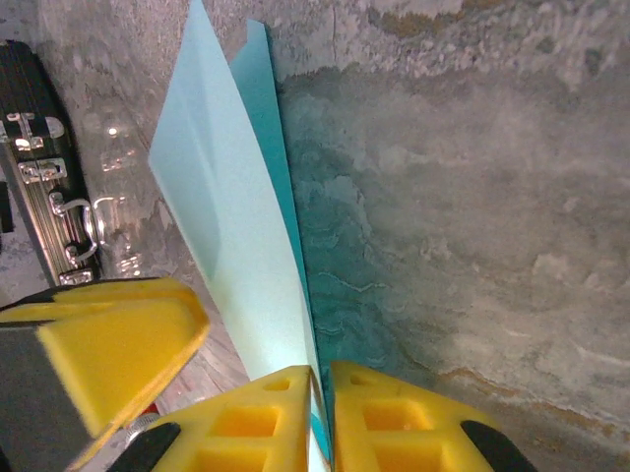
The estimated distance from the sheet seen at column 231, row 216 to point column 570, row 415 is 5 inches.
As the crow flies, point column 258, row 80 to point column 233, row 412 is 3 inches.
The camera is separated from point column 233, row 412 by 3 inches.
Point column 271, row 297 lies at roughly 6 inches from the camera.
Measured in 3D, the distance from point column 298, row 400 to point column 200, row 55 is 5 inches.
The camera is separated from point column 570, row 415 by 3 inches.
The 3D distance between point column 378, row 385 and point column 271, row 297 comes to 3 inches.
